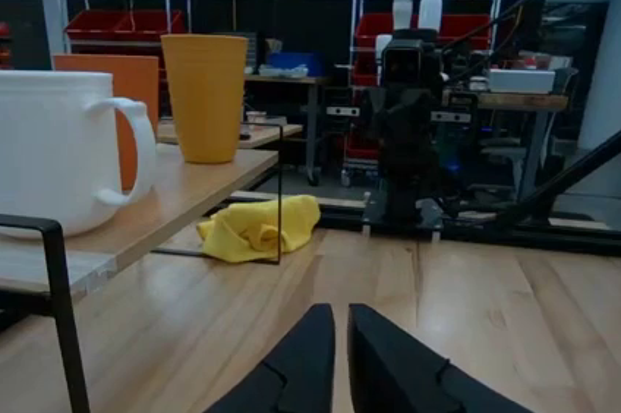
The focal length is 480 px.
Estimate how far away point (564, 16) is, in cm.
406.4
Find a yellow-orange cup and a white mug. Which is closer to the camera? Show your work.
Yellow-orange cup: at (205, 59), depth ≈ 46.2 cm
White mug: at (32, 116), depth ≈ 24.3 cm
Comparison: 24.3 < 46.2
Answer: white mug
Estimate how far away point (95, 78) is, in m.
0.254
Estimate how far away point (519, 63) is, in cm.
240.2
